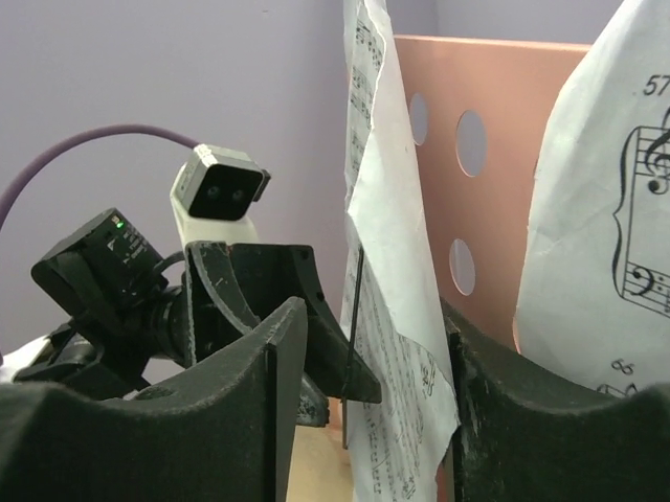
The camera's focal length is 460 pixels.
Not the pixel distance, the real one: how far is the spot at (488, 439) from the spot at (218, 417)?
approx 0.04 meters
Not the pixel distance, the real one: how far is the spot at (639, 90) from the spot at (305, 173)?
approx 0.75 meters
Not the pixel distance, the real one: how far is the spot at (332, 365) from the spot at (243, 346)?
approx 0.18 meters
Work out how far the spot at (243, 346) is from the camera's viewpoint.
The camera is 0.10 meters from the spot at (243, 346).
